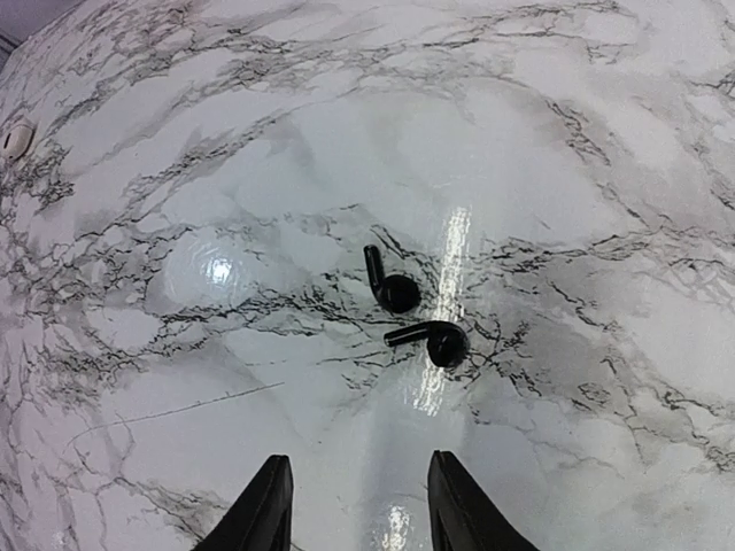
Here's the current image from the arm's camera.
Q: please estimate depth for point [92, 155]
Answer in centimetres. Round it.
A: 26cm
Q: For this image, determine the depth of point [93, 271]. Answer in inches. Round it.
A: 9in
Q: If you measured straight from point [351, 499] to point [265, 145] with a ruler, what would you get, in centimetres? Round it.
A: 18cm
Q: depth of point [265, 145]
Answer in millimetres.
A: 202mm
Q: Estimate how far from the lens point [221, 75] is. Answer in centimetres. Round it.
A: 23cm
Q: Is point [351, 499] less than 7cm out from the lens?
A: no
